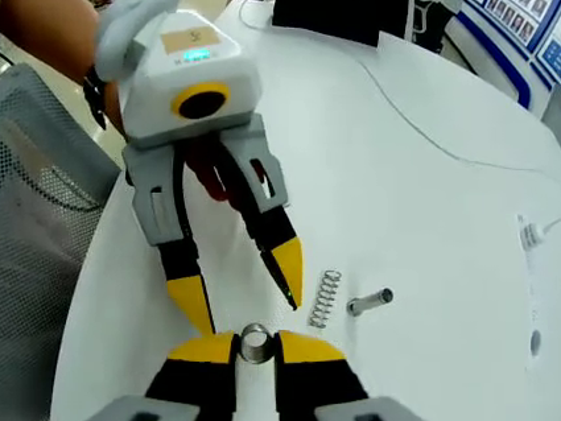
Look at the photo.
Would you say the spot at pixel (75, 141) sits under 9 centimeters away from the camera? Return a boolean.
False
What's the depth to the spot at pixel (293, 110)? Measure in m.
0.345 meters.
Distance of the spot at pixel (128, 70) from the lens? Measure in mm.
107 millimeters.
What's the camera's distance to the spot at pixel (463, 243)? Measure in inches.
11.7 inches.
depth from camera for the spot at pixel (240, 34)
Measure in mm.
424 millimeters.
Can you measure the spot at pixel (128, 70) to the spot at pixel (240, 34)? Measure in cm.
40.2 centimeters.
